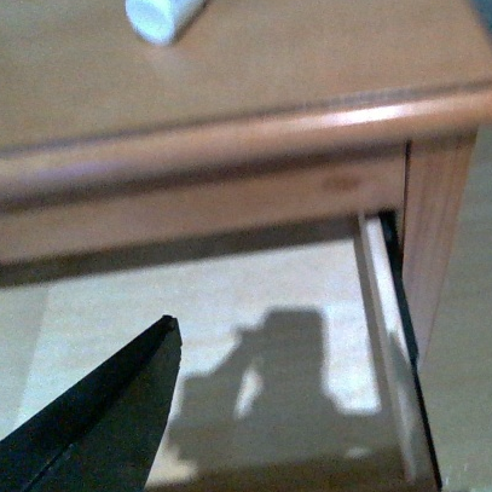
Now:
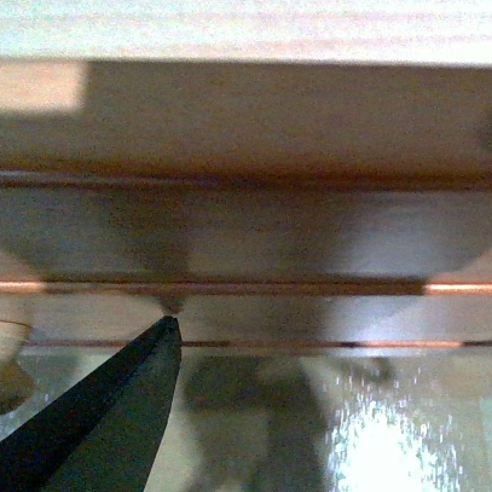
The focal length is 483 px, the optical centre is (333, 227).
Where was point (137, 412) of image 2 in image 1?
on the gripper
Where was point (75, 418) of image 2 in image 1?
on the gripper
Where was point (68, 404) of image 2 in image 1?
on the gripper
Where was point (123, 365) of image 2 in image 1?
on the gripper
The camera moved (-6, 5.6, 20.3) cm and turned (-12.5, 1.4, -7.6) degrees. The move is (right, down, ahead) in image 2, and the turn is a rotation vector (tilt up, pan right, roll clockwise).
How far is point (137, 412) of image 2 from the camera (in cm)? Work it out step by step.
Match in image 1: it moves with the camera, so can't triangulate
Estimated depth ≈ 8.2 cm
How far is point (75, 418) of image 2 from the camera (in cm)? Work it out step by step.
Match in image 1: it moves with the camera, so can't triangulate
Estimated depth ≈ 7.0 cm
